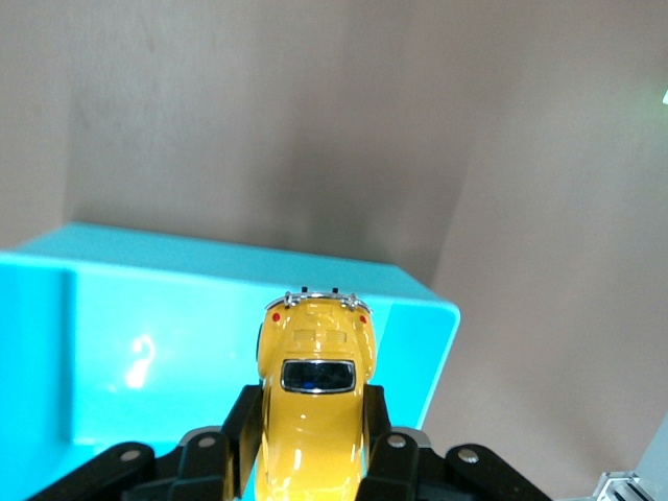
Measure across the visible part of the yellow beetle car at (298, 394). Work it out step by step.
Actual span ≈ 3.5 cm
Edge pixels: (263, 394), (362, 395)
Span in pixels = √((362 - 263)² + (395 - 394)²) = 99 px
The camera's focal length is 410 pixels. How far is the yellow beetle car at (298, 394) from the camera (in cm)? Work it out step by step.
Distance from the camera = focal length · actual span / span in pixels = 410 · 3.5 / 99 = 14.5 cm
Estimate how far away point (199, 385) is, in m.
0.394
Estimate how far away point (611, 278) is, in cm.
47.7
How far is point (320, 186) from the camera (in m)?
0.353
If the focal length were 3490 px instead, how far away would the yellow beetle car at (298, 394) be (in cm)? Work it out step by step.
Distance from the camera = focal length · actual span / span in pixels = 3490 · 3.5 / 99 = 123.4 cm
